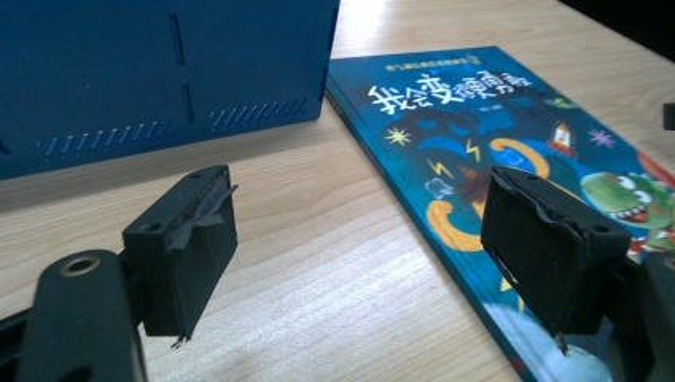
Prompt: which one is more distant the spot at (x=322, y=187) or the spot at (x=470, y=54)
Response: the spot at (x=470, y=54)

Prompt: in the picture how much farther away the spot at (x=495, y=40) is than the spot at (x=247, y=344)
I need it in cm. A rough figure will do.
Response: 25 cm

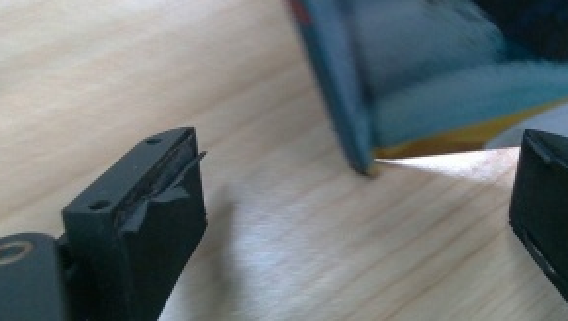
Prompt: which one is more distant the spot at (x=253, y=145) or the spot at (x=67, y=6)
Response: the spot at (x=67, y=6)

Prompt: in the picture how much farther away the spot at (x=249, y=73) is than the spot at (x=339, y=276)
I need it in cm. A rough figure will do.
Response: 3 cm

